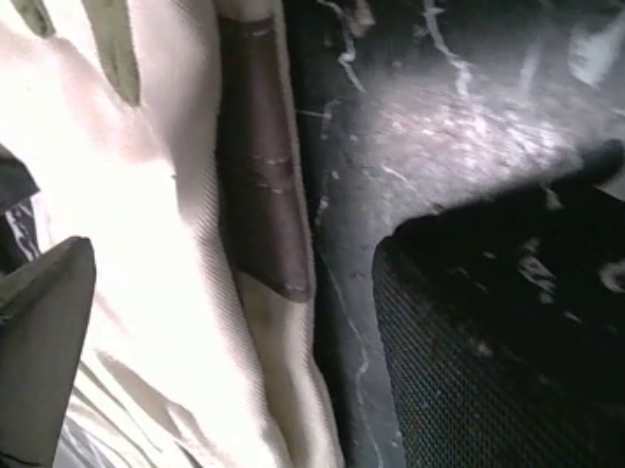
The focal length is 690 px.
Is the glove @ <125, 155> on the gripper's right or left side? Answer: left
